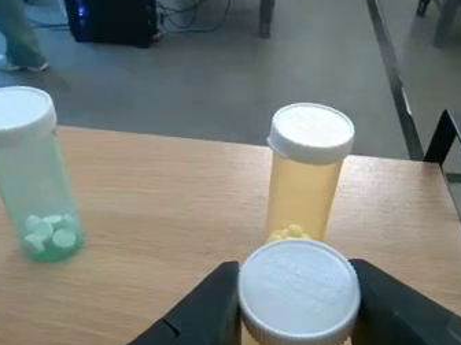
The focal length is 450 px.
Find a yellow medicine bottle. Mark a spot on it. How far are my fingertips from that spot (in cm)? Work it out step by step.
Where the fingertips would meet: at (298, 279), depth ~ 10.9 cm
Yellow medicine bottle: at (312, 129), depth ~ 14.0 cm
Ahead = object depth - fingertip depth = 14.0 - 10.9 = 3.1 cm
Right of the fingertips ~ 0.7 cm
Down from the fingertips ~ -4.2 cm
Distance = sqrt(ahead**2 + right**2 + down**2) = sqrt(3.1**2 + 0.7**2 + (-4.2)**2) = 5.3 cm
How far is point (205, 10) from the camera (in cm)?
307.4
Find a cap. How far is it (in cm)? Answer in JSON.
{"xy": [7, 115], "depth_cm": 13.1}
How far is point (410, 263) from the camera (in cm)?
18.1
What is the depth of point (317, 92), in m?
2.358
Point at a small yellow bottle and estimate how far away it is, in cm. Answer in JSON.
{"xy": [297, 278], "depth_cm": 9.6}
